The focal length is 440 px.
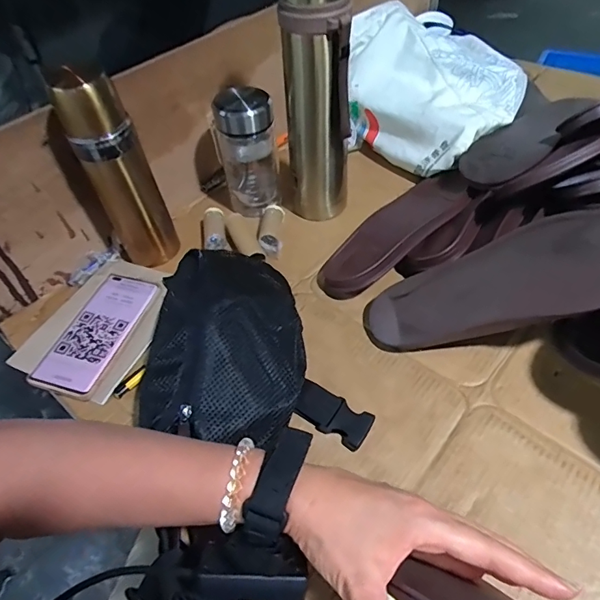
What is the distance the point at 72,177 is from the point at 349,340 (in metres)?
0.382

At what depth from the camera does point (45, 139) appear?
0.491m

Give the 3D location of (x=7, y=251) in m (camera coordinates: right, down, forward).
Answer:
(-0.345, -0.057, 0.523)

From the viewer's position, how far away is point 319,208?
2.093 feet

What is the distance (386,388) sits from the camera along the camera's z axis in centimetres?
45.5

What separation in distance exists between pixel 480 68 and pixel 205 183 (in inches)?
17.10

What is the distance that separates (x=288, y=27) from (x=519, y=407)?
46.1 centimetres

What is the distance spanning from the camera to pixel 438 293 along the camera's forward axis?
1.520 feet

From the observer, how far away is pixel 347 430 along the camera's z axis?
0.422 m

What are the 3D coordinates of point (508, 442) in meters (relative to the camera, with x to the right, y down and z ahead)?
(0.193, 0.132, 0.411)

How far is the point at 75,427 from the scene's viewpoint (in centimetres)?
30.3

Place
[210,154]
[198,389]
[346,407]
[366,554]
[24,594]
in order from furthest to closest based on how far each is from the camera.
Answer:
[24,594] > [210,154] > [346,407] > [198,389] > [366,554]

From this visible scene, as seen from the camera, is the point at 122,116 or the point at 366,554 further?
the point at 122,116

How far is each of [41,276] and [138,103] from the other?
249 millimetres

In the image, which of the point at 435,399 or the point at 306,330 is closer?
the point at 435,399

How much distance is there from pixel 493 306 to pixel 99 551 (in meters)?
1.120

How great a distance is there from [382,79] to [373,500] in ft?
2.051

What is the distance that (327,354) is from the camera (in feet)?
1.578

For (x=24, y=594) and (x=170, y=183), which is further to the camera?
(x=24, y=594)

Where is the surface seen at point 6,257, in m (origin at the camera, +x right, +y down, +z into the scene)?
(-0.347, -0.050, 0.524)

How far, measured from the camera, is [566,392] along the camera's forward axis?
0.439m

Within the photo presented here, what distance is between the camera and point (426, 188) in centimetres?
63.1

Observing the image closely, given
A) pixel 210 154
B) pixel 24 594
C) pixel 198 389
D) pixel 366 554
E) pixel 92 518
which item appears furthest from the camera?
pixel 24 594
